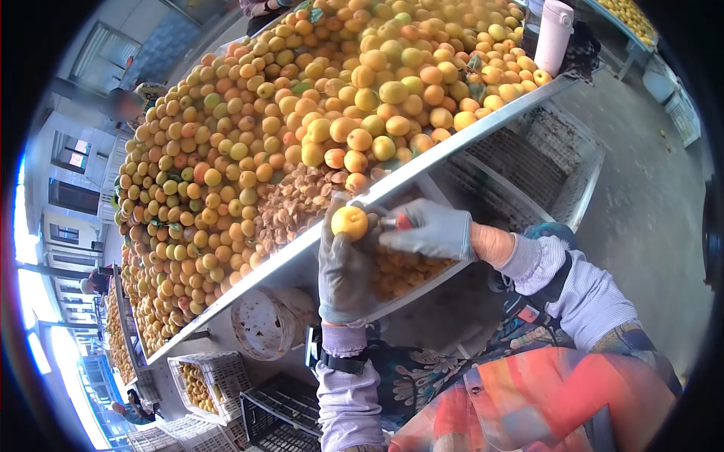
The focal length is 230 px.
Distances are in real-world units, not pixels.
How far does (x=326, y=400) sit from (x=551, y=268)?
1.170 ft

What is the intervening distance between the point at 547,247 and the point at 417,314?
619mm

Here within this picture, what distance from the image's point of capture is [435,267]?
64.6 centimetres

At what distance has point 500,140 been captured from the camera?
2.349ft

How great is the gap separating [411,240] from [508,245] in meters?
0.114

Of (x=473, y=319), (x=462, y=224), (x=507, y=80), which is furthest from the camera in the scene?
(x=473, y=319)

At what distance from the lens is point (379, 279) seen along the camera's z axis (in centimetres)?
74.5

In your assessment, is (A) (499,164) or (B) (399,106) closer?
(B) (399,106)

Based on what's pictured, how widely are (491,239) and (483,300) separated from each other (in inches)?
22.10

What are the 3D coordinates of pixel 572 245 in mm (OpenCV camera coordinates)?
(312, 19, 251)

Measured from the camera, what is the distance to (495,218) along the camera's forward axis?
72.0 cm

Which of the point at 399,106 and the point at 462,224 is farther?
the point at 399,106

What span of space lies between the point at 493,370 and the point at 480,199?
1.968ft

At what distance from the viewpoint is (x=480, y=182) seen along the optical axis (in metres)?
0.599

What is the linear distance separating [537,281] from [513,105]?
30.0 cm

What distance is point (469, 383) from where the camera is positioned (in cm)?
24.5

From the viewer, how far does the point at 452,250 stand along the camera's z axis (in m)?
0.242

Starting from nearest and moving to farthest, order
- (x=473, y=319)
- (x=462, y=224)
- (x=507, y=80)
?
(x=462, y=224), (x=507, y=80), (x=473, y=319)

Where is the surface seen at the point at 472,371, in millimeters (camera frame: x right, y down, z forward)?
(152, 202, 269)

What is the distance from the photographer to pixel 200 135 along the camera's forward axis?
407 mm

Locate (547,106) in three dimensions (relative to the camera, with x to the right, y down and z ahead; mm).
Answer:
(539, -384, 462)

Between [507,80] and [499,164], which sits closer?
[507,80]

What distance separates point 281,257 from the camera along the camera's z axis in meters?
0.412
